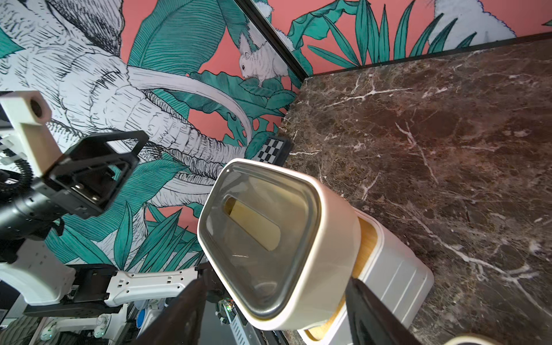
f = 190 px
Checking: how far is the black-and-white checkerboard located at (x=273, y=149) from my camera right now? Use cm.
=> 71.6 centimetres
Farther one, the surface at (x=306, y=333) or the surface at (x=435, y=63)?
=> The surface at (x=435, y=63)
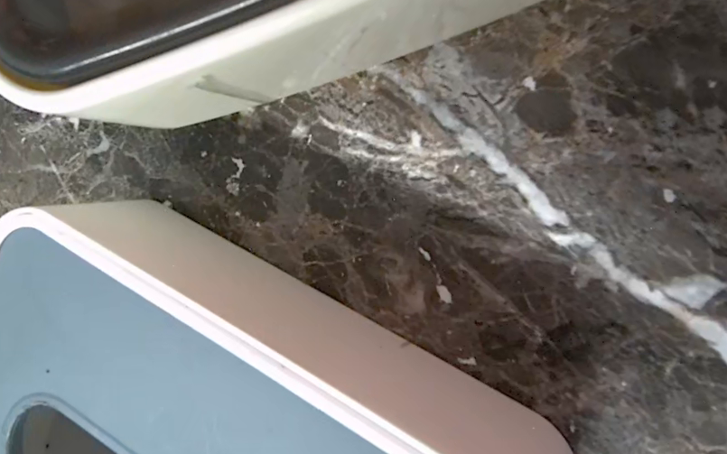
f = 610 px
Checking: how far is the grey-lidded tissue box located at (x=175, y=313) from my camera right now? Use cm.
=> 15.5 centimetres
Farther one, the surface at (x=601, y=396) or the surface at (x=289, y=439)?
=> The surface at (x=601, y=396)
